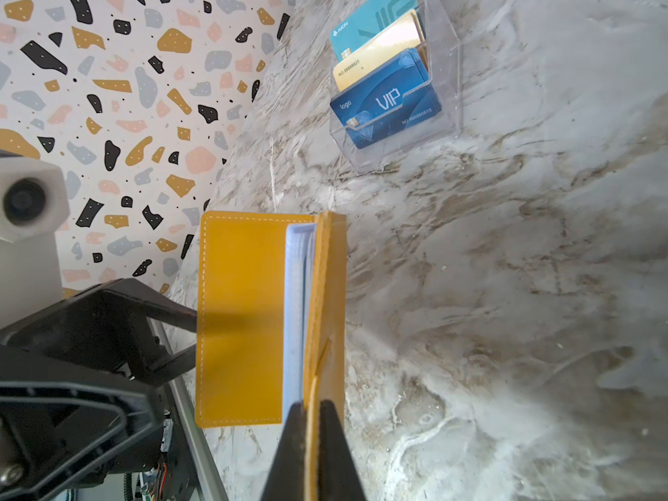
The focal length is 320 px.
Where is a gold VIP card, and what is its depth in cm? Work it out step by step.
Pixel: (402, 36)
Edges: (337, 84), (419, 23)
Size in the image = √((419 - 337)² + (84 - 23)²) = 102 px
Actual size ≈ 8.5 cm
Distance = focal length · actual size / size in the image = 320 · 8.5 / 102 = 26.7 cm
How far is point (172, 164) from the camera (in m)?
0.646
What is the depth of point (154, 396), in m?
0.120
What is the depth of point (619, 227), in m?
0.160
